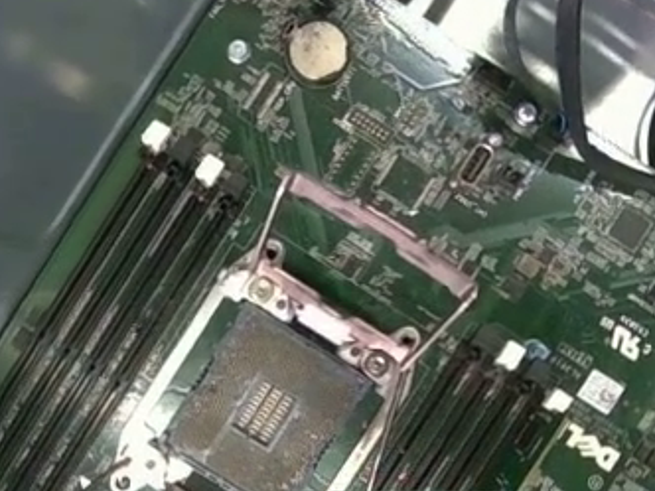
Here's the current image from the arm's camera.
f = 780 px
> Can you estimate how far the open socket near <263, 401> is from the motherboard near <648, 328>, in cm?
Somewhere around 14 centimetres.
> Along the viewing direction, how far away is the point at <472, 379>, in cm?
Roughly 26 centimetres.
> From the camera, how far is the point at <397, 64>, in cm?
Around 27 centimetres.
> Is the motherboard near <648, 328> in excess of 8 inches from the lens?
Yes
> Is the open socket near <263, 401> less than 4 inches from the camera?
No
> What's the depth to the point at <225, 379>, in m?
Roughly 0.27 metres.
